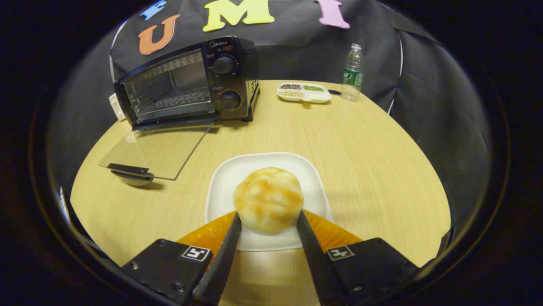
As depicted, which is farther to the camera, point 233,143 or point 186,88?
point 186,88

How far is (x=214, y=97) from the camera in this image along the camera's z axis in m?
0.25

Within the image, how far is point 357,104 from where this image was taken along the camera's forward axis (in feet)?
1.19

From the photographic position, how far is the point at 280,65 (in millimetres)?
583

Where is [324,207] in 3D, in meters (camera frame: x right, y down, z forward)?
(0.059, 0.069, 0.147)

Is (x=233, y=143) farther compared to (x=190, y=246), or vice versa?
(x=233, y=143)

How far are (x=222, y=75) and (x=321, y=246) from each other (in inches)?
11.16

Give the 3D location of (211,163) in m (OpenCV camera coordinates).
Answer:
(-0.091, 0.018, 0.213)

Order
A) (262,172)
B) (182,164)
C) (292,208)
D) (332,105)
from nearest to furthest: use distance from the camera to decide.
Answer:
(292,208)
(262,172)
(182,164)
(332,105)

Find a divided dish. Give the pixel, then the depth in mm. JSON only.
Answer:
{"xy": [303, 92], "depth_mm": 382}

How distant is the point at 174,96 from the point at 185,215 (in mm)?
438

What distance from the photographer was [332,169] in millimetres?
196

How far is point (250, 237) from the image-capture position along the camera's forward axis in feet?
0.41

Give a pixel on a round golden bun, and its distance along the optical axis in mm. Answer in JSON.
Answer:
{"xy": [268, 199], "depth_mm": 122}

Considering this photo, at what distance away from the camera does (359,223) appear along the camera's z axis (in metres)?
0.13

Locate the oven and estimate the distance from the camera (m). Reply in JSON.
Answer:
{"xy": [179, 88], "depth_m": 0.392}

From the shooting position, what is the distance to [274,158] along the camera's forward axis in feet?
0.70

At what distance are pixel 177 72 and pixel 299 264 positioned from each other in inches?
23.69

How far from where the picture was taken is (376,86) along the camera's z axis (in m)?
0.57

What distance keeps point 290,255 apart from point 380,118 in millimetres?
403

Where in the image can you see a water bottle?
[352, 72]

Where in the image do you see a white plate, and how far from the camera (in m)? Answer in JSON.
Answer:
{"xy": [230, 176], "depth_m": 0.194}
